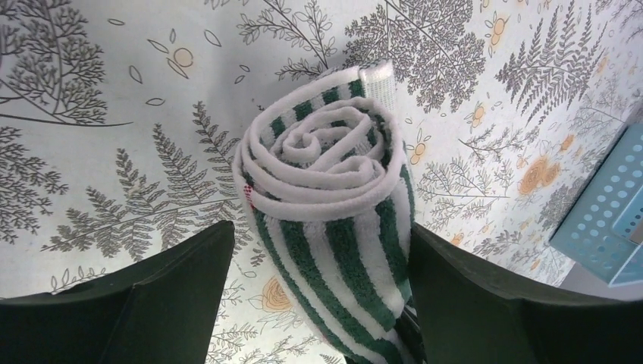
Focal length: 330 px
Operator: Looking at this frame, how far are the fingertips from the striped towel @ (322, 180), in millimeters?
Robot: My estimate: 44 mm.
